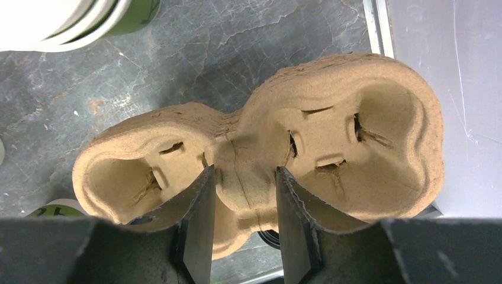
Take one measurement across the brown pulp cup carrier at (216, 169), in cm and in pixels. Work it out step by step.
Real size: about 21.4 cm
Edge pixels: (78, 199), (441, 121)
Size in pixels = sqrt((441 - 78)^2 + (199 - 121)^2) = 371 px
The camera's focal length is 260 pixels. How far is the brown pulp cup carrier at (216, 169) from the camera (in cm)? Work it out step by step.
Depth = focal length * real size / size in pixels = 260 * 21.4 / 371 = 15.0 cm
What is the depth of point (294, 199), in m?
0.094
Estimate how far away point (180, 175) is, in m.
0.187
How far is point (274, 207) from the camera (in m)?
0.159
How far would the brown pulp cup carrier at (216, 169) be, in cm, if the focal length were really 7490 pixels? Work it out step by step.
Depth = focal length * real size / size in pixels = 7490 * 21.4 / 371 = 432.0 cm
